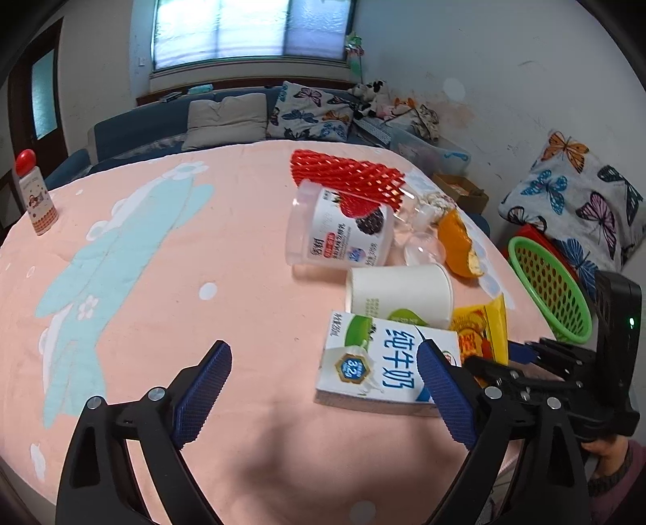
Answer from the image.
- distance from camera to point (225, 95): 55 inches.
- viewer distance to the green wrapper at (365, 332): Green wrapper not visible.
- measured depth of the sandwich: Not in view.
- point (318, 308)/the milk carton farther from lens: Point (318, 308).
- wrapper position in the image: (481, 335)
